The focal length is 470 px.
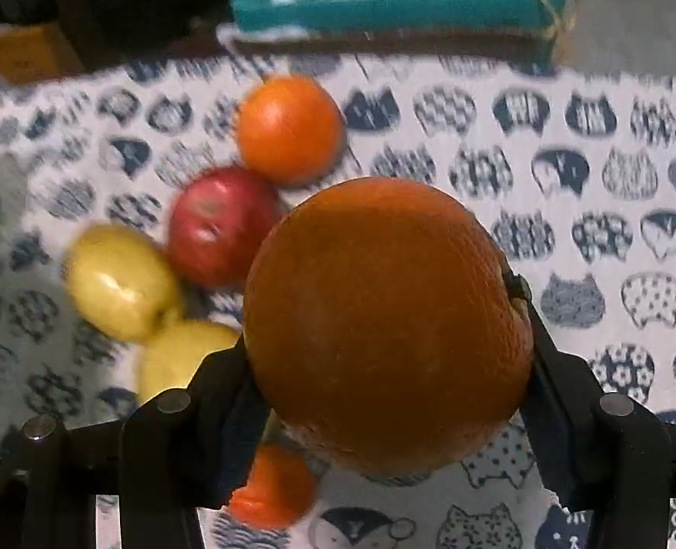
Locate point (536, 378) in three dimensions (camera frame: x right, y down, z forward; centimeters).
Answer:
(3.8, 2.2, 8.7)

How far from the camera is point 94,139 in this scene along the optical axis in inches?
12.43

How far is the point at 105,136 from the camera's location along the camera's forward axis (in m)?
0.319

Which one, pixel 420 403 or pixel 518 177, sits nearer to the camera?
pixel 420 403

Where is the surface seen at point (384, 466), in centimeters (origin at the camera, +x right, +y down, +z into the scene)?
(0.8, 3.8, 8.9)

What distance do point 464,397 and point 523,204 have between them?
230mm

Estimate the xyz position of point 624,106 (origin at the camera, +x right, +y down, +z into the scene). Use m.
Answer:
(0.201, -0.113, 0.274)

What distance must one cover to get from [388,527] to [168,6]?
2.729 feet

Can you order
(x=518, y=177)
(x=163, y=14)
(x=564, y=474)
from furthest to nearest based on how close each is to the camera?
(x=163, y=14), (x=518, y=177), (x=564, y=474)

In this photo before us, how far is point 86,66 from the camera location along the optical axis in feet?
2.612

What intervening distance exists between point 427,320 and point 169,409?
4.8 cm

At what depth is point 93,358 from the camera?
265 mm

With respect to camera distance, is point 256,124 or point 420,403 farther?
point 256,124

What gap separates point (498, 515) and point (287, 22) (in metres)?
0.454

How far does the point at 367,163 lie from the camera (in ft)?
0.996

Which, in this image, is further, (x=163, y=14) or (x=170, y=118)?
(x=163, y=14)

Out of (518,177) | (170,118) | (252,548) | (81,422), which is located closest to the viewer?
(252,548)

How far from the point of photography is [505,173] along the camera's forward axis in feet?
0.938

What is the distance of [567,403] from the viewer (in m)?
0.076

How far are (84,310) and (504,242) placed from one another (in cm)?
24.5

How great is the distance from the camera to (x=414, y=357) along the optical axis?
0.076m

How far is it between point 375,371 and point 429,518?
17.5 centimetres

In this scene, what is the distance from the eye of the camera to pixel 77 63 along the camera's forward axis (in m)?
0.782
